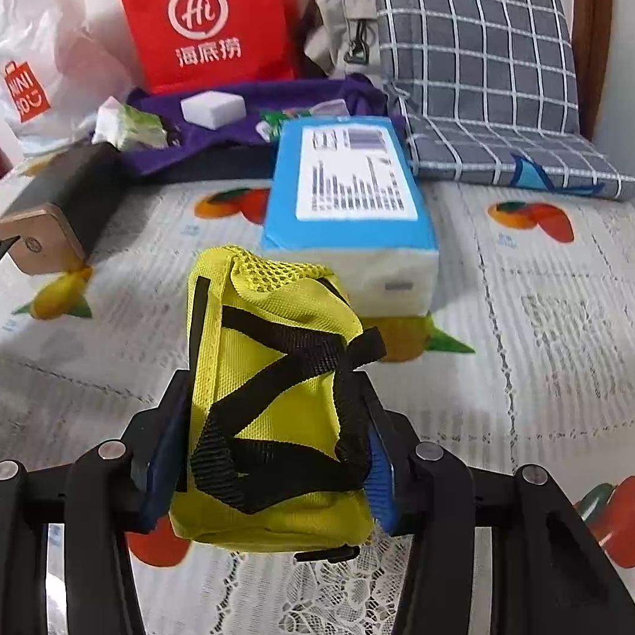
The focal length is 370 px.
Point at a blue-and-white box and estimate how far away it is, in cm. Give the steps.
Location: (348, 208)
Edges: (265, 216), (428, 216)
Size in pixels = 428 - 265 = 163 px
True size: about 8.7 cm
Depth = focal length * true size / size in pixels = 370 * 8.7 / 163 = 19.7 cm
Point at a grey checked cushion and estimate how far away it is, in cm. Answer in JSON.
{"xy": [474, 48], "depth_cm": 31.3}
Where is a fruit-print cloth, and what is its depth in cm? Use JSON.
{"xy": [538, 358], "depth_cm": 16.8}
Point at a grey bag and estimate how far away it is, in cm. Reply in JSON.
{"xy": [341, 46], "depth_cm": 41.2}
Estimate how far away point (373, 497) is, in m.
0.075
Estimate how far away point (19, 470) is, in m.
0.062
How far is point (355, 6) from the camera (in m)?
0.360
